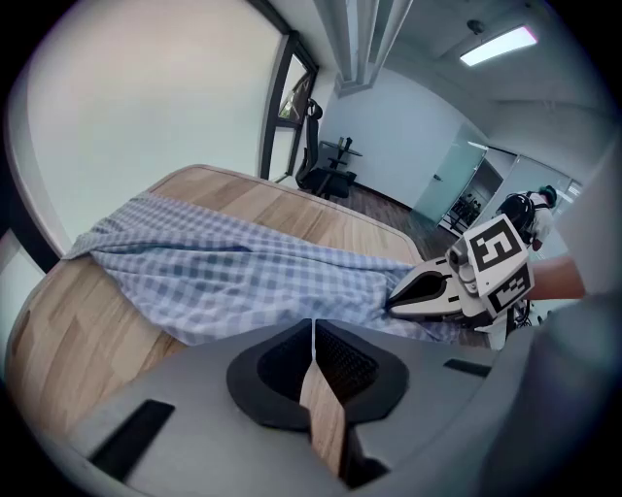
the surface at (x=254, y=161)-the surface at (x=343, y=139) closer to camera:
The surface at (x=254, y=161).
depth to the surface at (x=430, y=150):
7.1 ft.
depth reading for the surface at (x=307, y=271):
0.7 ft.
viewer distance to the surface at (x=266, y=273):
0.6 ft.
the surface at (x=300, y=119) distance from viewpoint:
5.8 ft.
